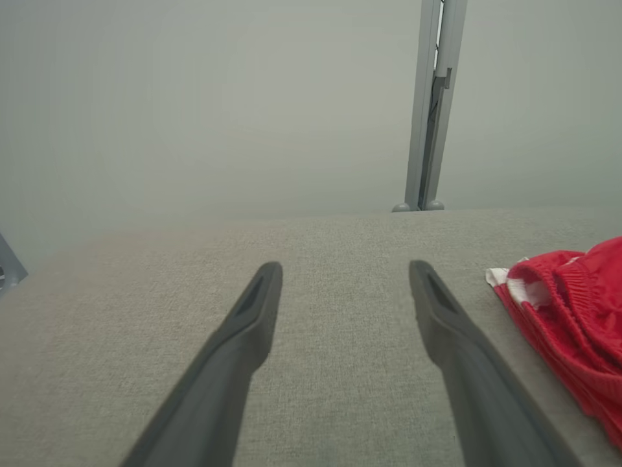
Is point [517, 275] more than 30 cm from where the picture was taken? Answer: no
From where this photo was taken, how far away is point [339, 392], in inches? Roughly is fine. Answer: ~7 in
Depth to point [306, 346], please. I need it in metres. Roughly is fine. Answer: ~0.22 m
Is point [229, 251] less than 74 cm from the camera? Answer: yes
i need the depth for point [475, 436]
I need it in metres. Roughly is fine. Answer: ~0.06 m
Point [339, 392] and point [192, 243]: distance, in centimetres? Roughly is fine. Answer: ~25 cm
